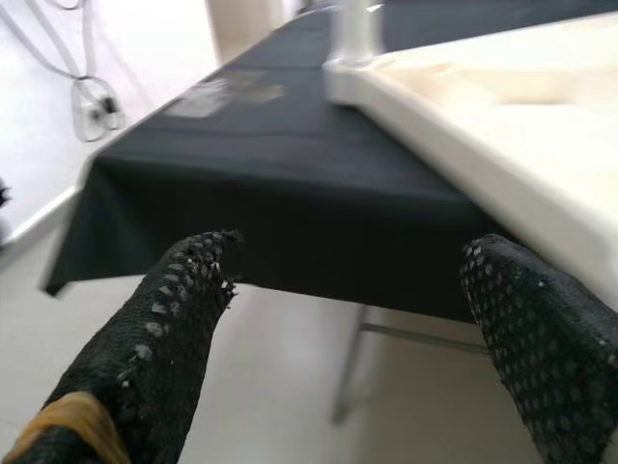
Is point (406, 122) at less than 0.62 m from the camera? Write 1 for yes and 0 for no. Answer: 1
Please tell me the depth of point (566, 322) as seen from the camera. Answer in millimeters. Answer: It's roughly 63 mm from the lens.
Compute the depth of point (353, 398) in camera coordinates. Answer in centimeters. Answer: Its depth is about 82.4 cm.
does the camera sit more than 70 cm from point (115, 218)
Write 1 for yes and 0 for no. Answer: 0
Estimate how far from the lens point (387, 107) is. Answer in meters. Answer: Around 0.339 m.
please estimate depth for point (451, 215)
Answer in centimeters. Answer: Depth: 26.4 cm.
